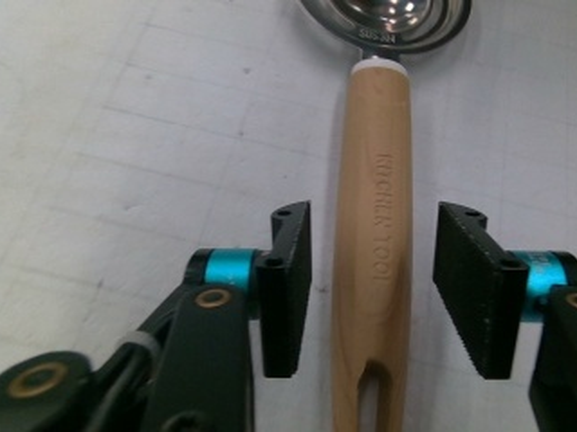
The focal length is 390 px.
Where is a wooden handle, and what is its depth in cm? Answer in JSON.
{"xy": [372, 242], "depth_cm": 10.9}
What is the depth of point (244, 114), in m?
0.14
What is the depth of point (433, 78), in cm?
15.6
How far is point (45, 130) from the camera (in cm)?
13.3
